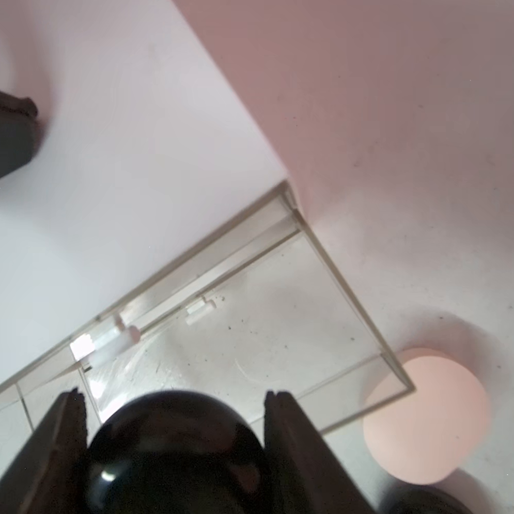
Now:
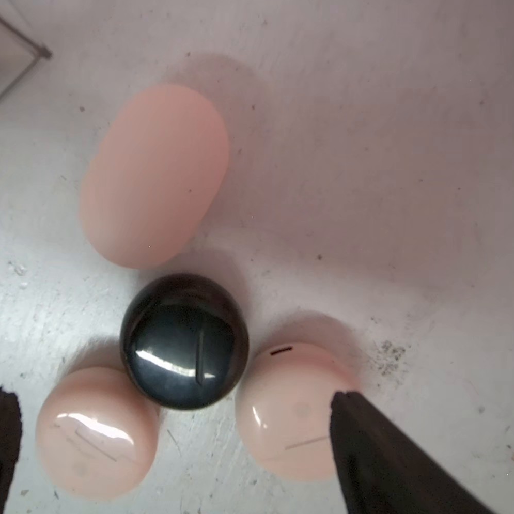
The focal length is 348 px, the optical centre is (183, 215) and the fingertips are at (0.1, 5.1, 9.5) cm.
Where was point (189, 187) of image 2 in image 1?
[453, 435]
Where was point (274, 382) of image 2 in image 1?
out of view
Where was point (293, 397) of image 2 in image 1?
out of view
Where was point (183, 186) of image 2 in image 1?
[448, 433]
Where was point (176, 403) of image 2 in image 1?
out of view
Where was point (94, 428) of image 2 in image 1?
out of view
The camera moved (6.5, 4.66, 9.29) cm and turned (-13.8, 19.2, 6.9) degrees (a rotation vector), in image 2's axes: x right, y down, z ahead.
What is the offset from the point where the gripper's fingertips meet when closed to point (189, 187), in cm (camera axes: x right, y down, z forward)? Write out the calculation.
In image 1: (453, 435)
Lens distortion: small
Corrected for the turn = (453, 435) rotated by (13.8, -19.2, -6.9) degrees = (298, 288)
Disparity in x = 298 - 189 = 109 px
Pixels from centre = 298 - 183 = 115 px
Depth = (focal length × move right - pixels from centre × move ahead) / disparity = (348 × 6.5 - 115 × 9.29) / 109 = (2262 - 1068.35) / 109 = 1193.65 / 109 = 11.0 cm
Right of the camera = (x - centre x) × depth / focal length = (189 - 183) × 11.0 / 348 = 0.2 cm
Down from the camera = (y - centre y) × depth / focal length = (187 - 215) × 11.0 / 348 = -0.9 cm
From the fingertips = (right, down, depth) - fingertips = (0.2, -0.9, 11.0) - (0.1, 5.1, 9.5) = (0.1, -6.0, 1.5) cm
If I closed now, would that point be between the fingertips? no
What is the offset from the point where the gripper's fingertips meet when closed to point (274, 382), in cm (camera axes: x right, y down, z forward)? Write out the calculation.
In image 1: out of view, so can't triangulate
Depth ≈ 13.1 cm
Right of the camera ≈ 3.4 cm
Down from the camera ≈ 5.9 cm
From the fingertips = (right, down, depth) - fingertips = (3.4, 5.9, 13.1) - (0.1, 5.1, 9.5) = (3.3, 0.8, 3.6) cm
If I closed now, would that point be between the fingertips? no
